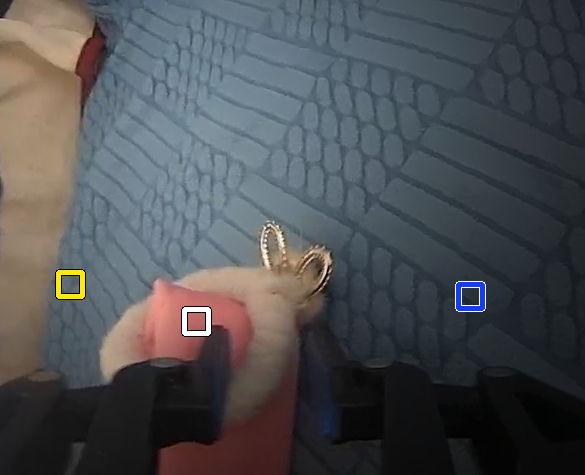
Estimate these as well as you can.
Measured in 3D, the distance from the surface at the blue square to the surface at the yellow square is 0.237 metres.
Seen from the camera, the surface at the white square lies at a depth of 0.141 metres.
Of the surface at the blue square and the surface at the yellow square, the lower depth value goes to the surface at the blue square.
